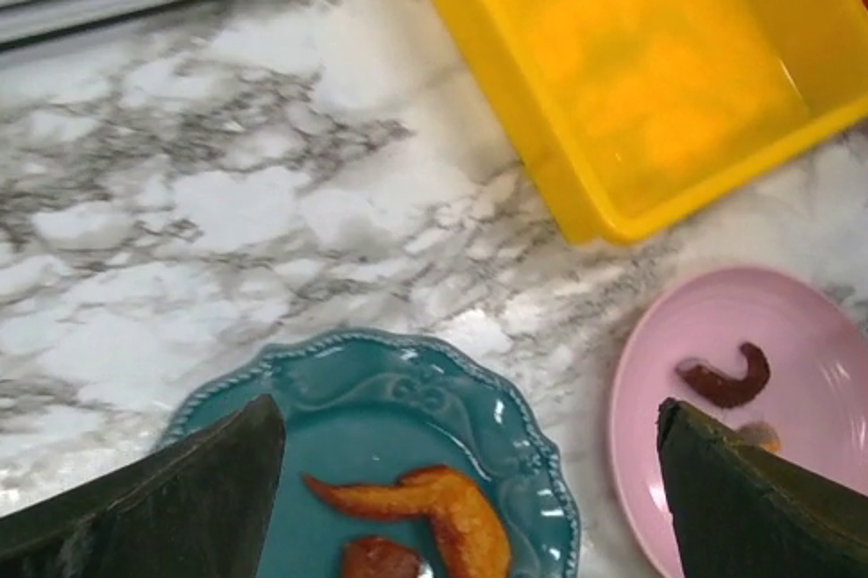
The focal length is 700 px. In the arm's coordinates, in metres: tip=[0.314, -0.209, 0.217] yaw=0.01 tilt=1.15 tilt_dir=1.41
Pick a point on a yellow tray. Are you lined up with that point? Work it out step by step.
Yellow tray: pixel (663, 43)
Going straight down, the gripper lands at: (334, 465)
Error right in the picture ≈ 0.194 m
Error up in the picture ≈ 0.268 m
Picture right, in the arm's axes = (cos(yaw), sin(yaw)) = (cos(0.01), sin(0.01)) = (1.000, 0.010)
Picture up, in the arm's axes = (-sin(yaw), cos(yaw)) = (-0.010, 1.000)
Move = error right * picture right + error up * picture up = 0.194 * (1.000, 0.010) + 0.268 * (-0.010, 1.000) = (0.191, 0.270) m
Target = tip + move = (0.314, -0.209) + (0.191, 0.270) = (0.505, 0.061) m
Length of the move = sqrt(0.191^2 + 0.270^2) = 0.331 m
Lined up (within 0.02 m)? 0.331 >= 0.02, so no
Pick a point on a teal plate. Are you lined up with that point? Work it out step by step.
Teal plate: pixel (376, 407)
Going straight down, the gripper lands at: (334, 465)
Error right in the picture ≈ 0.018 m
Error up in the picture ≈ 0.027 m
Picture right, in the arm's axes = (cos(yaw), sin(yaw)) = (cos(0.01), sin(0.01)) = (1.000, 0.010)
Picture up, in the arm's axes = (-sin(yaw), cos(yaw)) = (-0.010, 1.000)
Move = error right * picture right + error up * picture up = 0.018 * (1.000, 0.010) + 0.027 * (-0.010, 1.000) = (0.018, 0.027) m
Target = tip + move = (0.314, -0.209) + (0.018, 0.027) = (0.332, -0.182) m
Length of the move = sqrt(0.018^2 + 0.027^2) = 0.032 m
Lined up (within 0.02 m)? 0.032 >= 0.02, so no
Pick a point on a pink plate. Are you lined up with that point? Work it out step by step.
Pink plate: pixel (827, 401)
Going straight down, the gripper lands at: (334, 465)
Error right in the picture ≈ 0.306 m
Error up in the picture ≈ 0.044 m
Picture right, in the arm's axes = (cos(yaw), sin(yaw)) = (cos(0.01), sin(0.01)) = (1.000, 0.010)
Picture up, in the arm's axes = (-sin(yaw), cos(yaw)) = (-0.010, 1.000)
Move = error right * picture right + error up * picture up = 0.306 * (1.000, 0.010) + 0.044 * (-0.010, 1.000) = (0.306, 0.047) m
Target = tip + move = (0.314, -0.209) + (0.306, 0.047) = (0.620, -0.162) m
Length of the move = sqrt(0.306^2 + 0.047^2) = 0.310 m
Lined up (within 0.02 m)? 0.310 >= 0.02, so no
